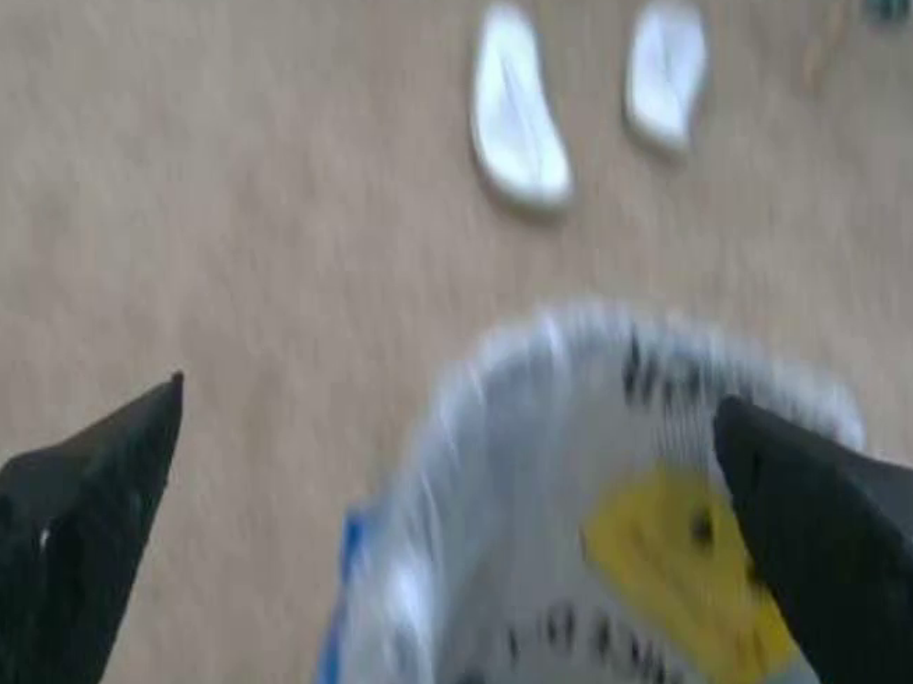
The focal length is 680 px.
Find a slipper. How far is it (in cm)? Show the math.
Position in the image: (517, 141)
Edges: (485, 15), (535, 208)
Apparent span = √((535 - 485)² + (208 - 15)²) = 199 px
Physical span ≈ 19.9 cm
Distance from the camera = focal length × physical span / apparent span = 680 × 19.9 / 199 = 68.0 cm
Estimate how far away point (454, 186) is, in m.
0.607
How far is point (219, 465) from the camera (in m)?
0.442
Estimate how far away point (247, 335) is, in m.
0.491
